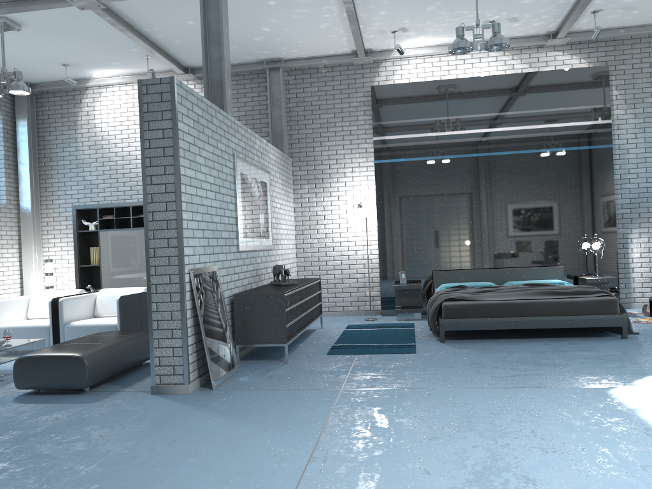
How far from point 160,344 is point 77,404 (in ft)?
2.40

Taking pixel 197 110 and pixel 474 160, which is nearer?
pixel 197 110

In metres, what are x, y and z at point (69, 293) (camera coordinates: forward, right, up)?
(7.07, -3.21, -0.61)

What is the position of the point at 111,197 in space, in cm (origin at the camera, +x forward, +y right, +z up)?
(934, -355, 78)

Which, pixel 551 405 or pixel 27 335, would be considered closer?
pixel 551 405

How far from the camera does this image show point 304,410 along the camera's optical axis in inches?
151

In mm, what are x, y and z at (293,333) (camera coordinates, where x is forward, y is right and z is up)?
(5824, -338, -923)

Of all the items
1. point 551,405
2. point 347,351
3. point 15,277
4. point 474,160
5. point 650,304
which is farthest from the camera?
point 15,277

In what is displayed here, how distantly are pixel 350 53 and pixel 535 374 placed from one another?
5.71m

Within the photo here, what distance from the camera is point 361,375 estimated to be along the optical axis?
4.79 metres

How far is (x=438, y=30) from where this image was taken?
7.79m

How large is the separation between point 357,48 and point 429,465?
6.48 meters

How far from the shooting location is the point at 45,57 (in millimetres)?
8124

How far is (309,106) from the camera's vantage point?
8.85 m

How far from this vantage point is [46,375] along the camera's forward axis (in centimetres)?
457

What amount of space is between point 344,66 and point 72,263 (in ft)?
18.1

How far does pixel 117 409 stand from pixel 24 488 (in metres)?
1.34

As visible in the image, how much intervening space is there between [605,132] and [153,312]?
268 inches

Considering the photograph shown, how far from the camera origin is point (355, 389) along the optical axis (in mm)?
4338

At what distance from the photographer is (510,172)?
27.1 ft

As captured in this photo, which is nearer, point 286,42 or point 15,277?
point 286,42

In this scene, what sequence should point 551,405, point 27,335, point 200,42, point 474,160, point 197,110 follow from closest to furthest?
point 551,405, point 197,110, point 27,335, point 200,42, point 474,160

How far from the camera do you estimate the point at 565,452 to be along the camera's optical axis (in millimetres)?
2892
